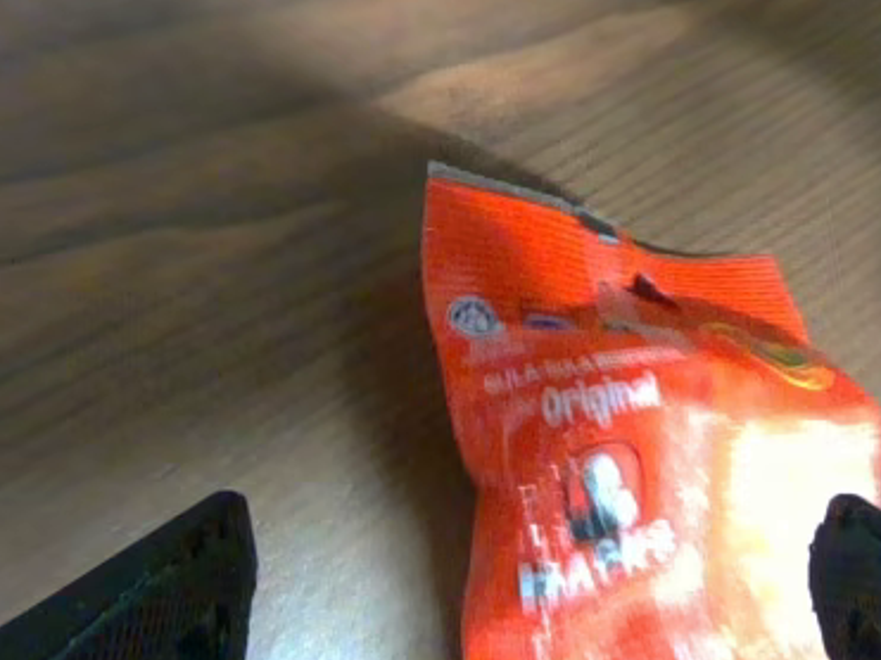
To reach the orange packet at [668, 433], the hand has to go right.
